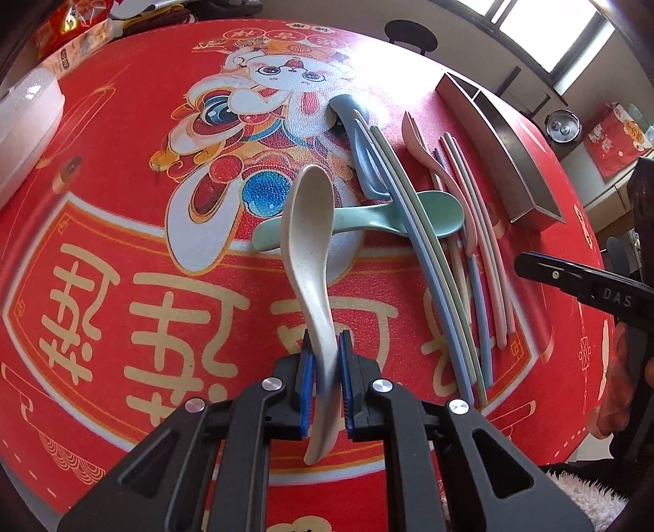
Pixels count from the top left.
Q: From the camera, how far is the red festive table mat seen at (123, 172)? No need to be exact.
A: 14 cm.
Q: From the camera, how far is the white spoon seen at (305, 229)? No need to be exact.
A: 11 cm.
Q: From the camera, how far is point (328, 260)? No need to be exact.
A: 15 cm.
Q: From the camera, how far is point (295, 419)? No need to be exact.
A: 7 cm.
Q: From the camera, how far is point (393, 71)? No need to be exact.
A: 29 cm.
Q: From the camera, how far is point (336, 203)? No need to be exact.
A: 17 cm.
